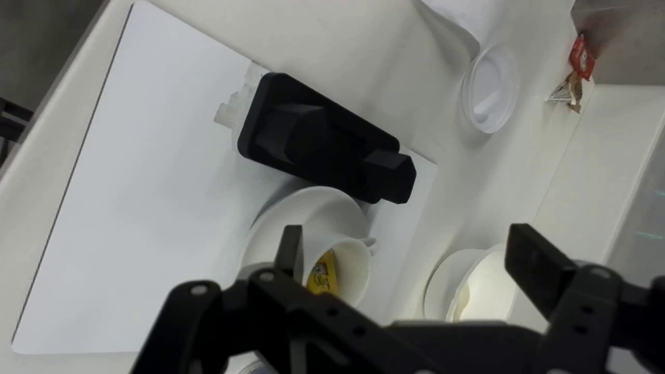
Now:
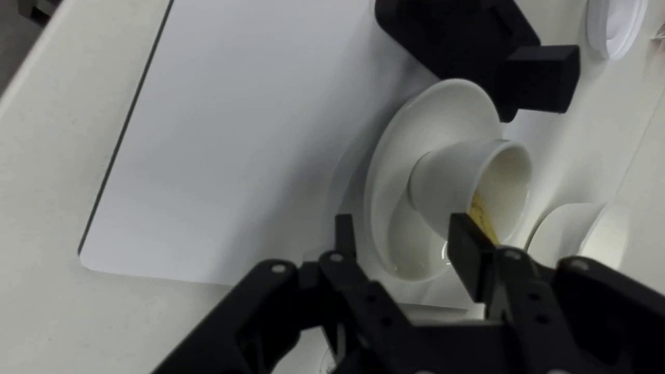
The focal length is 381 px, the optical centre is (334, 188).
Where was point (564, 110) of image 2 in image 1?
[405, 201]
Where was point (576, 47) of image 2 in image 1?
[407, 157]
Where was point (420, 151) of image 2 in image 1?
hidden
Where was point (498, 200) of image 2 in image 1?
[347, 275]
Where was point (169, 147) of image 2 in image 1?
[75, 266]
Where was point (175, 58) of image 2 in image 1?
[76, 210]
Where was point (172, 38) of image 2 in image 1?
[73, 199]
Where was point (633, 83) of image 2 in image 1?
[531, 139]
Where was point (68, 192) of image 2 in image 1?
[2, 304]
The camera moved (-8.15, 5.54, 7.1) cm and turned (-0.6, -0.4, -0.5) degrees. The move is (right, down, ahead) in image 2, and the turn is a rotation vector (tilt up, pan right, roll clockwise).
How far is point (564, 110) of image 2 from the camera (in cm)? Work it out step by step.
Match in image 1: (405, 201)
Lens distortion: small
Without the rotation = (405, 201) rotated by (0.6, 0.4, 0.5) degrees = (408, 198)
Parallax in x = 408 − 564 = -156 px
Pixels from centre = 408 − 334 = 74 px
Depth = (focal length × move right − pixels from centre × move ahead) ÷ parallax = (381 × (-8.15) − 74 × 7.1) ÷ (-156) = (-3105.15 − 525.4) ÷ (-156) = -3630.55 ÷ (-156) = 23.3 cm
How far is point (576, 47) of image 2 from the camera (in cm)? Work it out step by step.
Match in image 1: (407, 157)
Lens distortion: small
Without the rotation = (407, 157) rotated by (0.6, 0.4, 0.5) degrees = (410, 154)
Parallax in x = 410 − 576 = -166 px
Pixels from centre = 410 − 334 = 76 px
Depth = (focal length × move right − pixels from centre × move ahead) ÷ parallax = (381 × (-8.15) − 76 × 7.1) ÷ (-166) = (-3105.15 − 539.6) ÷ (-166) = -3644.75 ÷ (-166) = 22.0 cm
